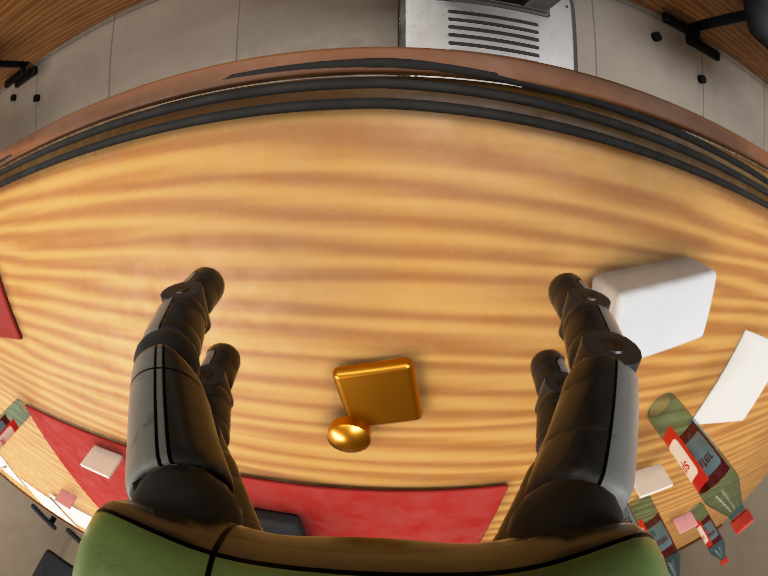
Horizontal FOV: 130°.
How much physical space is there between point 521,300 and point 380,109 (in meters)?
0.230

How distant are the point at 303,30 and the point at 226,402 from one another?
1.118 m

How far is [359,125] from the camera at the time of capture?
0.269 metres

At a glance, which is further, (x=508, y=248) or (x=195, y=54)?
(x=195, y=54)

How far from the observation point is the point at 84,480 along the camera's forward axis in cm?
56.0

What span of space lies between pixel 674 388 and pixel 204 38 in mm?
1530

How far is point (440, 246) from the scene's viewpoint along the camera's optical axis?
1.018 feet

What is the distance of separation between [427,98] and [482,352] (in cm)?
26.2

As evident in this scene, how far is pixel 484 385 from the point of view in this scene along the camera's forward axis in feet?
1.225

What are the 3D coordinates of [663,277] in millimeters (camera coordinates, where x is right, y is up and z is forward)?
(289, 11, 267)

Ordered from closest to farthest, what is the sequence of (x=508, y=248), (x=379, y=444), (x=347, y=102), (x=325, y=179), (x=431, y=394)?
(x=347, y=102) < (x=325, y=179) < (x=508, y=248) < (x=431, y=394) < (x=379, y=444)

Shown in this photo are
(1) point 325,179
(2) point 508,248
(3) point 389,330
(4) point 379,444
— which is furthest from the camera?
(4) point 379,444

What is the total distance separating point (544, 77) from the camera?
23.3 cm

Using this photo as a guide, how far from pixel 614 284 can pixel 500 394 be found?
0.611 ft

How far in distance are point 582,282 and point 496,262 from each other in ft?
0.668

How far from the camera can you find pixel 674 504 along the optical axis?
1.874ft

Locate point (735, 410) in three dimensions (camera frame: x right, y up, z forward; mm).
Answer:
(776, -270, 419)

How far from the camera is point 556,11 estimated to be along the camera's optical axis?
57.4cm

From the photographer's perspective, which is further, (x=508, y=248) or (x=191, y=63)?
(x=191, y=63)

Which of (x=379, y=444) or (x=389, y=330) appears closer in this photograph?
(x=389, y=330)

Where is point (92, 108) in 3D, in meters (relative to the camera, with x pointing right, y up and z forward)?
(-0.324, 0.200, 0.238)

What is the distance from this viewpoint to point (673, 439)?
0.325m

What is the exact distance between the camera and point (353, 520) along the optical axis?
19.11 inches
